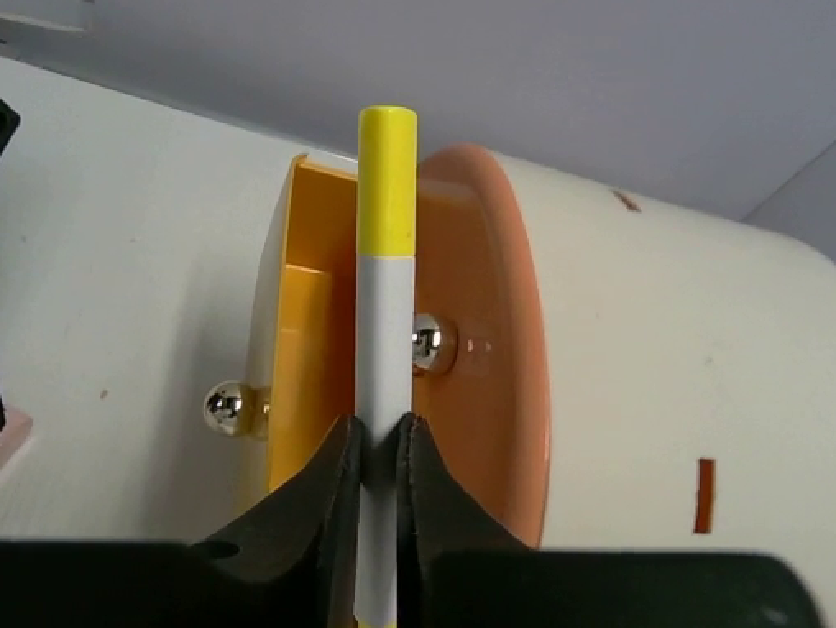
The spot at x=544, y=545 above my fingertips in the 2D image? no
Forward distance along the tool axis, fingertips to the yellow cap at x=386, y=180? 0.030 m
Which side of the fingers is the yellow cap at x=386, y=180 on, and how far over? 0.001 m to the right
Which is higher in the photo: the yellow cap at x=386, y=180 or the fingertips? the yellow cap at x=386, y=180
